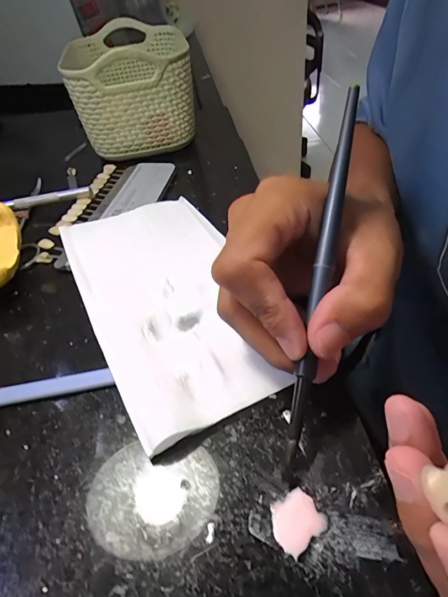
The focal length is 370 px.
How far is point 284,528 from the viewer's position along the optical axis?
13.6 cm

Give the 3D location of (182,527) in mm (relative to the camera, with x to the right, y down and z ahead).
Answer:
(-15, 86, 140)

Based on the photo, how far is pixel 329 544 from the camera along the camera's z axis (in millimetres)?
132

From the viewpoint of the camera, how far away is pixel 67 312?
0.753 feet

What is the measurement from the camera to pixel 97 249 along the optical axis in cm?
30.1

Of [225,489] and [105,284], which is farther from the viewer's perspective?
[105,284]

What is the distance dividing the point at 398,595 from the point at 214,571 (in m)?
0.06

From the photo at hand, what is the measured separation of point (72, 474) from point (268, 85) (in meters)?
1.18

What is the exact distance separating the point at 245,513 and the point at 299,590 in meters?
0.03

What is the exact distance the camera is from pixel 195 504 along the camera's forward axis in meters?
0.15

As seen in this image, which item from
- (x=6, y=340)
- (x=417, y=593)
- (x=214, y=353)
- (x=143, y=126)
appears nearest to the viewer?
(x=417, y=593)

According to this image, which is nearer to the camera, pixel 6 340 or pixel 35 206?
pixel 6 340

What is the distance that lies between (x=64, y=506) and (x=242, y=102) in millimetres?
1118

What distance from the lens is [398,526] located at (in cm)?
13.3

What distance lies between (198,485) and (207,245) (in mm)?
229

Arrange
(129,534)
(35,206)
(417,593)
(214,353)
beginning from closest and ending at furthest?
(417,593), (129,534), (214,353), (35,206)

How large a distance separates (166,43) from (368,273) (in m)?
0.42

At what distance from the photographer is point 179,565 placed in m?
0.13

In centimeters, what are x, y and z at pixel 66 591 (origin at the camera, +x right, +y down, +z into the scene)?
(-5.5, 10.1, 12.9)

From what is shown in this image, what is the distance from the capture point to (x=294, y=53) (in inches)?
42.47

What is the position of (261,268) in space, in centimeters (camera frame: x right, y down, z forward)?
(1.4, -1.1, 14.0)

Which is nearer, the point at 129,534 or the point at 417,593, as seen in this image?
the point at 417,593

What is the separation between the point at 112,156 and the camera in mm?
364
